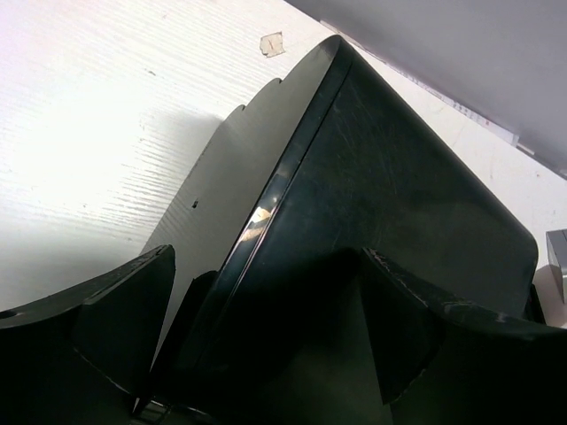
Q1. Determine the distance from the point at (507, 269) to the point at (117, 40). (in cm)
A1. Roughly 32.5 cm in a straight line.

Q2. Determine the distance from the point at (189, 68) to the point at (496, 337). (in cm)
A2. Roughly 30.9 cm in a straight line.

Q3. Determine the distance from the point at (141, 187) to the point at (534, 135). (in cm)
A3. Roughly 58.9 cm in a straight line.

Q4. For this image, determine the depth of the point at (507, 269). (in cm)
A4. Estimated at 20.8 cm.

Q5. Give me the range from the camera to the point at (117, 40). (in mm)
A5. Somewhere near 275 mm.

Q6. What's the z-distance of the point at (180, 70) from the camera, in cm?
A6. Looks like 29.9 cm.

